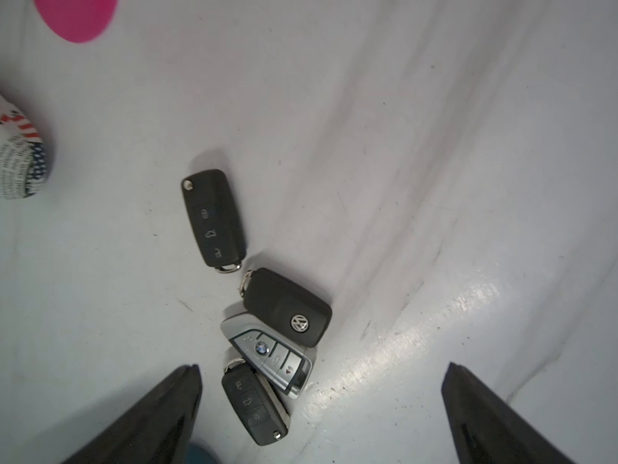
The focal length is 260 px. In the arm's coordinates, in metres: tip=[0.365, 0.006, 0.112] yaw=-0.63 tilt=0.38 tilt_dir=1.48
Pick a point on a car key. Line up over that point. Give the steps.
Car key: at (206, 190)
Where the gripper would land: (351, 289)
Gap right in the picture: about -0.094 m
Gap up in the picture: about 0.064 m
Picture right, in the arm's axes = (cos(yaw), sin(yaw)) = (cos(-0.63), sin(-0.63)) = (0.808, -0.589)
Picture up, in the arm's axes = (-sin(yaw), cos(yaw)) = (0.589, 0.808)
Move = gap right * picture right + gap up * picture up = -0.094 * (0.808, -0.589) + 0.064 * (0.589, 0.808) = (-0.038, 0.107) m
Target = tip + move = (0.365, 0.006) + (-0.038, 0.107) = (0.327, 0.113) m
Distance to move = sqrt((-0.038)^2 + 0.107^2) = 0.114 m
Lined up already (within 0.02 m)? 0.114 >= 0.02, so no
